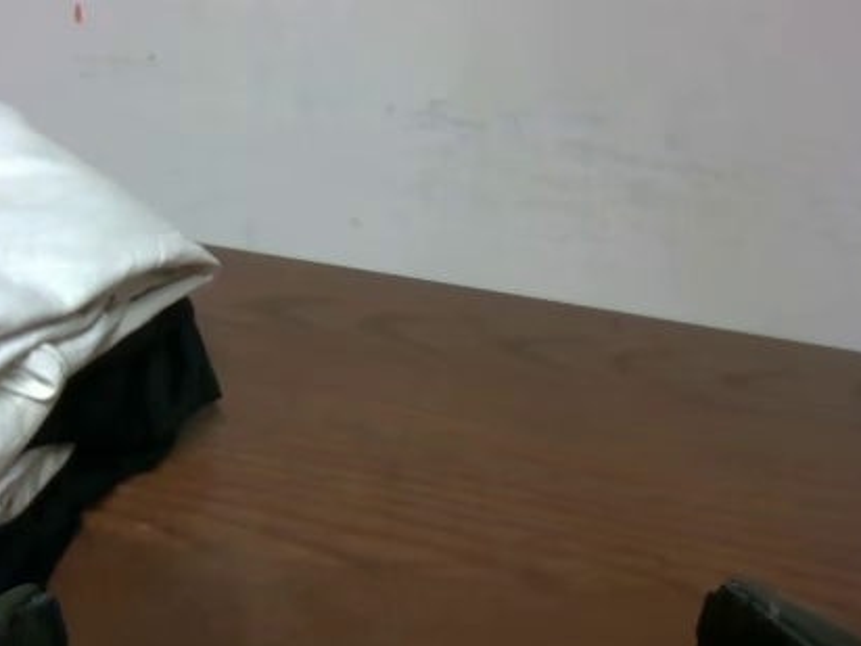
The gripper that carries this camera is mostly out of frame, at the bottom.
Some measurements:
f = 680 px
How far must the end effector move forward until its tips are level with the black garment located at 126,404 (cm)? Format: JSON
=> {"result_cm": 20.5}
Figure out whether the black garment located at 126,404 lies left or right of the hand. Format: JSON
=> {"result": "left"}
